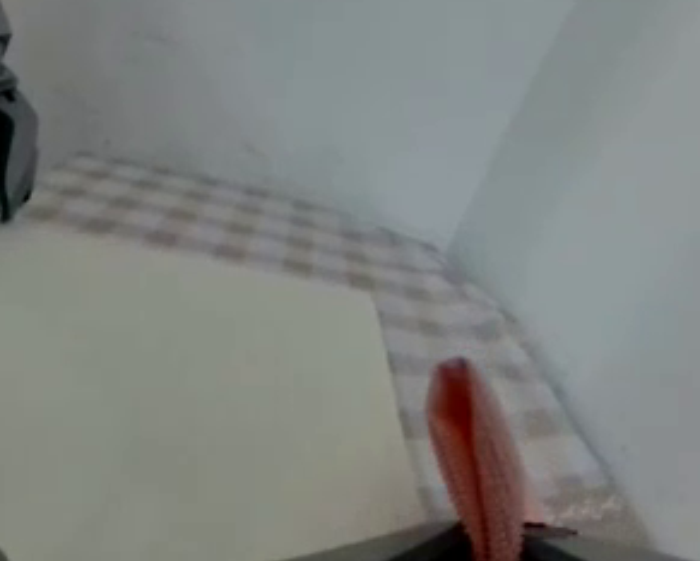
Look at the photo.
### Can you estimate how far the cloth at (472, 453) is from point (515, 232)? Give it in millimeters. A rough figure will do.
532 mm.

### For this image, determine the depth of point (374, 121). Give it in millimeters. A rough figure will do.
641 mm.

### Need depth of point (660, 143) from the camera. Give it in millimeters. A rough figure will do.
309 mm.

### What's the 3D distance point (650, 30) to point (374, 121)? Give it in millimeters. A rough figure will do.
458 mm.

### What depth would a depth sensor at the camera report for the cloth at (472, 453)? Give it in millimeters. A rough figure will do.
89 mm.

### Not the pixel distance, the real one: how far is point (277, 393) from point (660, 143)? Give it in millimeters. A rough figure will do.
458 mm.

### I need to know which of point (395, 299) and point (515, 232) is farther from the camera.
Point (515, 232).

### So how far is point (395, 299) from point (564, 420)? Give it in millimeters. A rough figure will do.
246 mm.

